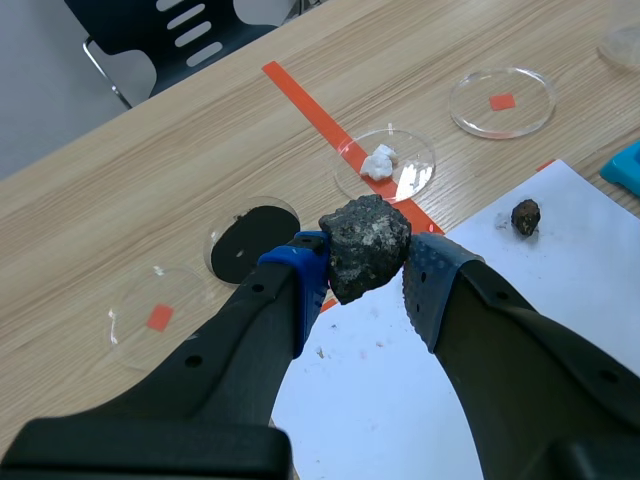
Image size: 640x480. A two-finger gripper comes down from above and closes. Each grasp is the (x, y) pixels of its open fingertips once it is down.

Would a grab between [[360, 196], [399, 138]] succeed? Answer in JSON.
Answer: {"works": true}

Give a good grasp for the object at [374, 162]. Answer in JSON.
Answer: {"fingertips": [[359, 159], [404, 174]]}

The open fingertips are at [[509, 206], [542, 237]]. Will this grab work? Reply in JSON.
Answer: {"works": true}

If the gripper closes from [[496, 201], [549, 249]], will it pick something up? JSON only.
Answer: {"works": true}

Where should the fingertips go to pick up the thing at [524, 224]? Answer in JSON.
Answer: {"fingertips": [[496, 214], [552, 230]]}

